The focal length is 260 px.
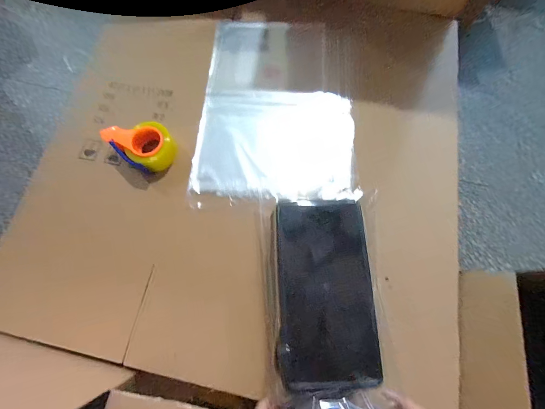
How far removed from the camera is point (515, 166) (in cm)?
133.7

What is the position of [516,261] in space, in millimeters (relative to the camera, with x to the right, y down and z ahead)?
(1141, 267, 1198)

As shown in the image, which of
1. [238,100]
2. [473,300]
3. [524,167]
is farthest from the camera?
[524,167]

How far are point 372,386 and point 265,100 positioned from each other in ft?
2.18

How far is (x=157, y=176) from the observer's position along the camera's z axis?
0.65 meters

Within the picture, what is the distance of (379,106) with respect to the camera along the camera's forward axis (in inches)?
26.06

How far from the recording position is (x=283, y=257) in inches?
17.88

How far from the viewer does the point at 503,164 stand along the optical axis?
134.0cm

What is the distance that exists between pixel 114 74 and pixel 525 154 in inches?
73.62

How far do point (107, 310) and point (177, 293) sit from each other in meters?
0.26

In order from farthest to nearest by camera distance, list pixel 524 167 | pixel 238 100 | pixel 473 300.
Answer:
pixel 524 167 → pixel 238 100 → pixel 473 300

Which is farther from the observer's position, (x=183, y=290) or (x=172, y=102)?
(x=172, y=102)

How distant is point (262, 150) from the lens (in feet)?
2.18

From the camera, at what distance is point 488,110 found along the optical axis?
1.46m

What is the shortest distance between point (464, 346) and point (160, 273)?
664 mm

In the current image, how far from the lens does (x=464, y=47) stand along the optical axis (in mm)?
1667

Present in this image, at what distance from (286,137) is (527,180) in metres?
1.43

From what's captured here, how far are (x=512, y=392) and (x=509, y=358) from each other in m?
0.05

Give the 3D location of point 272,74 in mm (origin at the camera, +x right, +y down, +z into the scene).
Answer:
(1, -584, 1151)

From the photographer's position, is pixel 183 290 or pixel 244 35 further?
pixel 244 35

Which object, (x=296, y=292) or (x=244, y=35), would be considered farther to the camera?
(x=244, y=35)

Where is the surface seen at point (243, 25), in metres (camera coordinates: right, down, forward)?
(-0.086, -0.532, 0.763)

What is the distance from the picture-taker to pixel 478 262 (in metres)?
1.20
